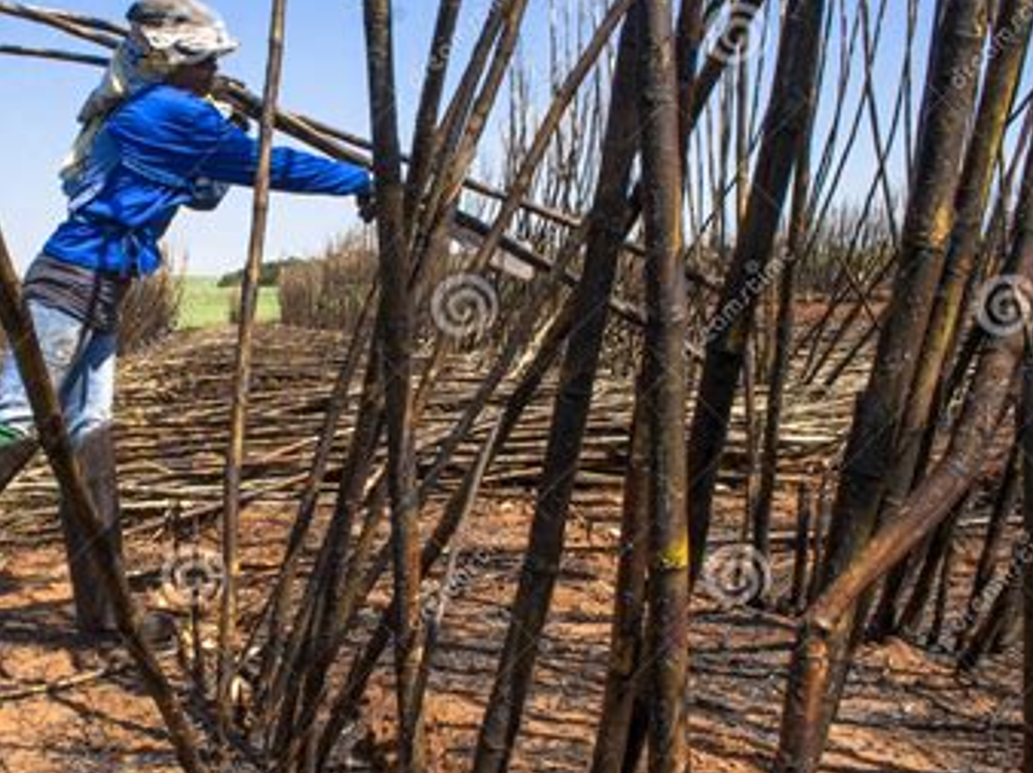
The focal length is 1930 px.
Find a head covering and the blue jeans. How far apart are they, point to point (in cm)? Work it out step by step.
Head covering: pixel (148, 59), depth ≈ 449.2 cm
Blue jeans: pixel (65, 371), depth ≈ 468.9 cm
Gap in the image plane ≈ 74.7 cm
Depth gap = 468.9 − 449.2 = 19.7 cm
Straight-line distance = √(gap in the image plane² + depth gap²) = √(74.7² + 19.7²) = 77.3 cm
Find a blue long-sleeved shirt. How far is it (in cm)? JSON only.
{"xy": [169, 178], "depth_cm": 461.1}
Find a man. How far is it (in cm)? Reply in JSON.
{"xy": [87, 294], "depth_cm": 464.5}
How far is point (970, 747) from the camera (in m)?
4.14
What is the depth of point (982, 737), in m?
4.18
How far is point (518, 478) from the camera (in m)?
6.19
